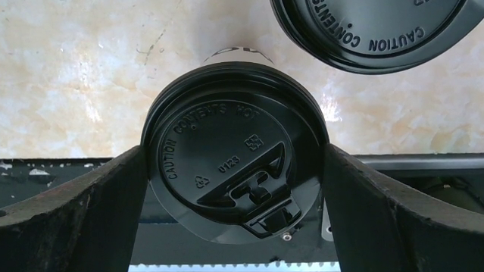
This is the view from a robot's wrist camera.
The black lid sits 0.5 inches from the gripper's fingertips.
